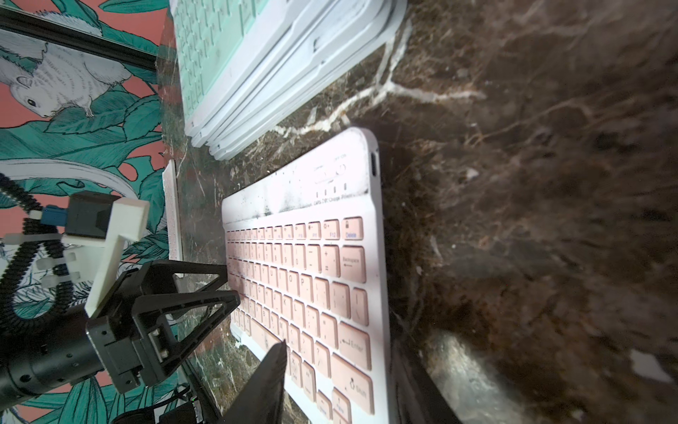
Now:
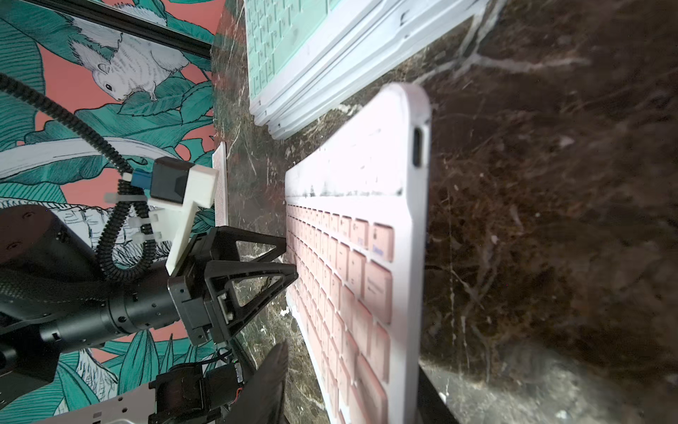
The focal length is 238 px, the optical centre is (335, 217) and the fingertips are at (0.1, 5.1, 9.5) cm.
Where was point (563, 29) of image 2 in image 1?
[460, 63]
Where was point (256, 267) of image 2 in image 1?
[194, 297]
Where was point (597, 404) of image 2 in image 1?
out of view
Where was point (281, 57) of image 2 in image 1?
[208, 77]
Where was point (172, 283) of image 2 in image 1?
[91, 326]
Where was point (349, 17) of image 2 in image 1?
[263, 41]
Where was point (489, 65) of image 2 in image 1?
[402, 94]
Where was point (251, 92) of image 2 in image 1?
[185, 112]
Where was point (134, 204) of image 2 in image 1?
[45, 243]
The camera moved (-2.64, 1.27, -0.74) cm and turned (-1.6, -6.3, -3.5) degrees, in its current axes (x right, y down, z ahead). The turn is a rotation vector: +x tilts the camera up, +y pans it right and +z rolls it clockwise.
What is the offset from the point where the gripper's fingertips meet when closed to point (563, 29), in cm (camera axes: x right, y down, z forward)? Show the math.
In image 1: (460, 63)
Lens distortion: small
Corrected for the turn = (460, 63) rotated by (1.6, 6.3, 3.5) degrees = (509, 51)
Parallax in x = 509 - 563 = -54 px
Pixels from centre = 509 - 335 = 174 px
Depth = (focal length * move right - pixels from centre * move ahead) / parallax = (238 * (-2.64) - 174 * (-0.74)) / (-54) = (-628.32 - (-128.76)) / (-54) = -499.56 / (-54) = 9.3 cm
Right of the camera: about 9.0 cm
Down from the camera: about -6.8 cm
From the fingertips = (right, down, depth) - fingertips = (9.0, -6.8, 9.3) - (0.1, 5.1, 9.5) = (8.9, -11.9, -0.2) cm
Between the fingers? no
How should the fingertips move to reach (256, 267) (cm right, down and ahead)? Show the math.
In image 1: (194, 297)
Lens distortion: small
Corrected for the turn = (194, 297) rotated by (1.6, 6.3, 3.5) degrees = (224, 278)
Parallax in x = 224 - 256 = -32 px
Pixels from centre = 224 - 335 = -111 px
Depth = (focal length * move right - pixels from centre * move ahead) / parallax = (238 * (-2.64) - (-111) * (-0.74)) / (-32) = (-628.32 - 82.14) / (-32) = -710.46 / (-32) = 22.2 cm
Right of the camera: about -7.4 cm
Down from the camera: about 4.3 cm
From the fingertips = (right, down, depth) - fingertips = (-7.4, 4.3, 22.2) - (0.1, 5.1, 9.5) = (-7.5, -0.8, 12.7) cm
Between the fingers? no
